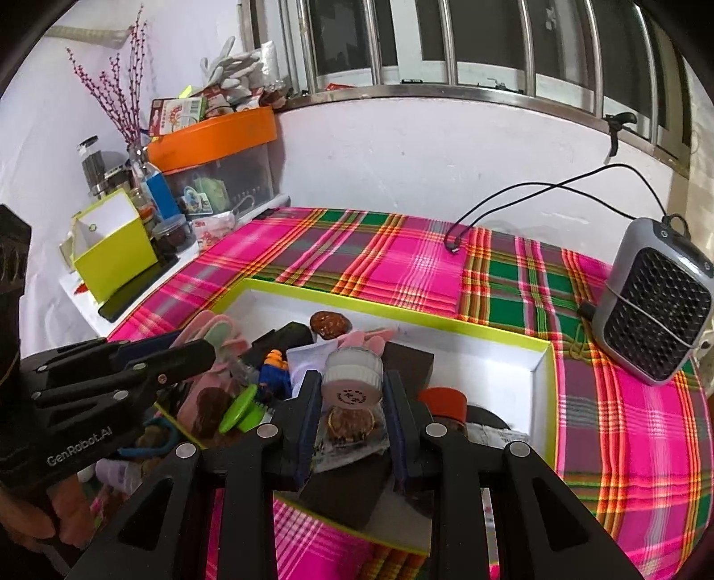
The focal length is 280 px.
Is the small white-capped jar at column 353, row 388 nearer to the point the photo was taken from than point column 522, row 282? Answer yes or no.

yes

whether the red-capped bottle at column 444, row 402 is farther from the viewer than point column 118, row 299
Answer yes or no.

no

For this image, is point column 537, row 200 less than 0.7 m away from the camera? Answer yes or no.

yes

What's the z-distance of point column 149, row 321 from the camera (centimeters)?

27.9 cm

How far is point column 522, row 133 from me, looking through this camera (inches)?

13.2 in

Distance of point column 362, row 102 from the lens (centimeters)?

41.5 cm

